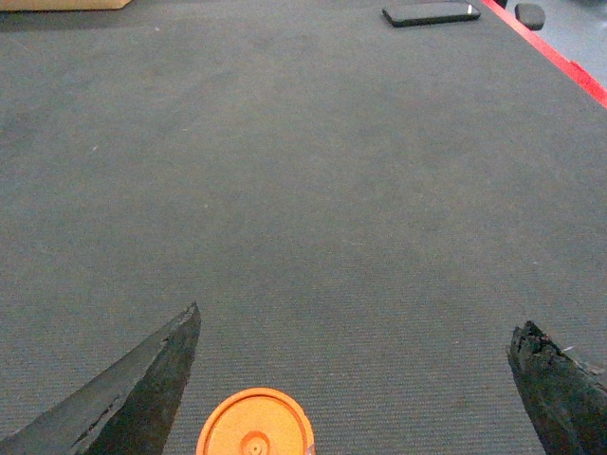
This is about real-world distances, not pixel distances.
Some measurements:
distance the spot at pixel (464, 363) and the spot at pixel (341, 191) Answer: ~0.192 m
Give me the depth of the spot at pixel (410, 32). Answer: ~0.689 m
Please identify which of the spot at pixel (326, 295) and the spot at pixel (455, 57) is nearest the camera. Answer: the spot at pixel (326, 295)
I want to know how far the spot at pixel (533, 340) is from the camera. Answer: ~0.091 m
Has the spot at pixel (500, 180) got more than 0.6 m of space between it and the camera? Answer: no
